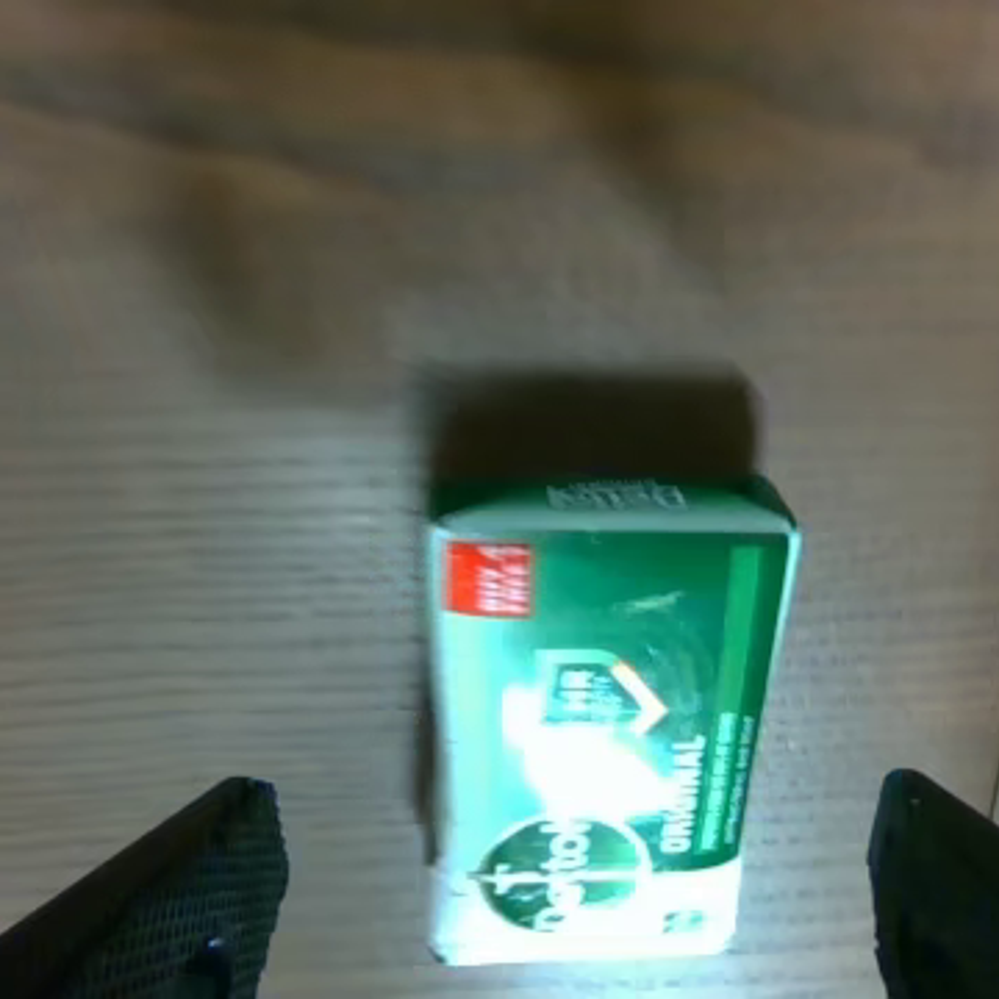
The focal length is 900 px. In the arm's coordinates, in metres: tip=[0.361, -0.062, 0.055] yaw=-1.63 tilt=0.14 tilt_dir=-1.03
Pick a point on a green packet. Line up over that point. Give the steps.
Green packet: pixel (611, 584)
Spot straight below the gripper: (517, 636)
Offset right in the picture ≈ 0.014 m
Offset up in the picture ≈ 0.008 m
Picture right, in the arm's axes = (cos(yaw), sin(yaw)) = (cos(-1.63), sin(-1.63)) = (-0.059, -0.998)
Picture up, in the arm's axes = (-sin(yaw), cos(yaw)) = (0.998, -0.059)
Move = offset right * picture right + offset up * picture up = 0.014 * (-0.059, -0.998) + 0.008 * (0.998, -0.059) = (0.007, -0.014) m
Target = tip + move = (0.361, -0.062) + (0.007, -0.014) = (0.368, -0.076) m
Distance to move = sqrt(0.007^2 + (-0.014)^2) = 0.016 m
Lined up before the move (within 0.02 m)? 0.016 < 0.02, so yes
